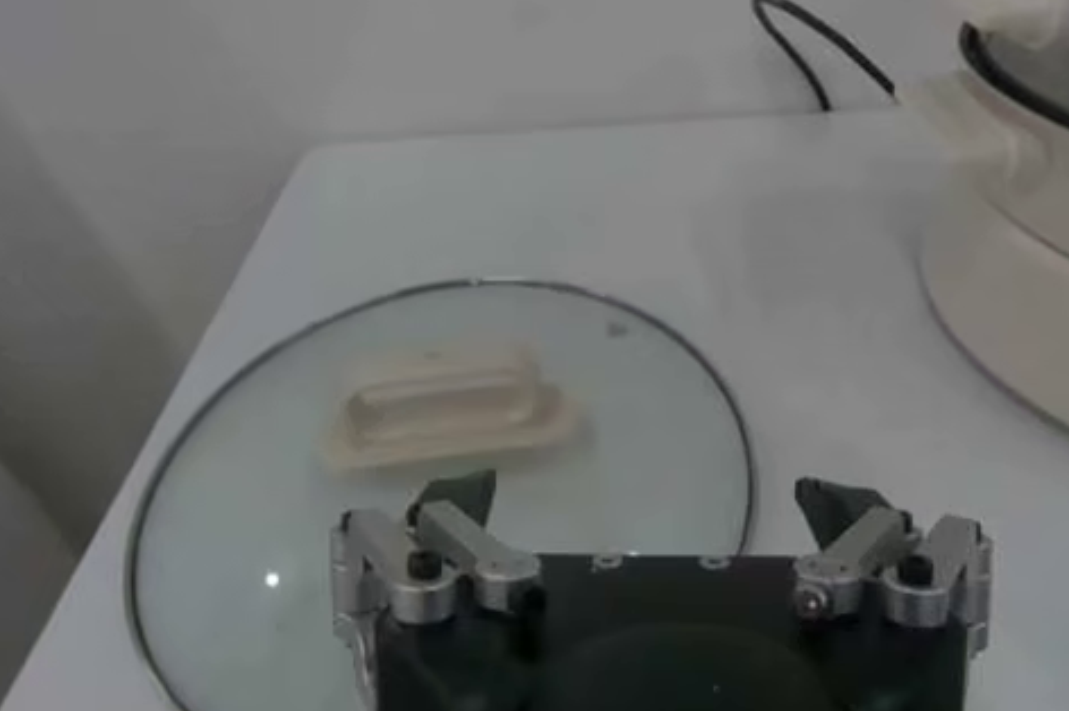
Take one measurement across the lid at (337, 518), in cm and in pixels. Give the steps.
True span ~ 28.7 cm
Edges: (128, 609), (704, 361)
Span in the image = sqrt((704 - 128)**2 + (609 - 361)**2) = 627 px
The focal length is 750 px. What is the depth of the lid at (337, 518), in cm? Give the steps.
Depth = focal length * true span / span in the image = 750 * 28.7 / 627 = 34.3 cm
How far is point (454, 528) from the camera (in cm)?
17.7
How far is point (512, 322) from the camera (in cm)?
43.5
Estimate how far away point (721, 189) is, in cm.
56.6
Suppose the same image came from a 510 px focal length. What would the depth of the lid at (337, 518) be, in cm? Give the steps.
Depth = focal length * true span / span in the image = 510 * 28.7 / 627 = 23.3 cm
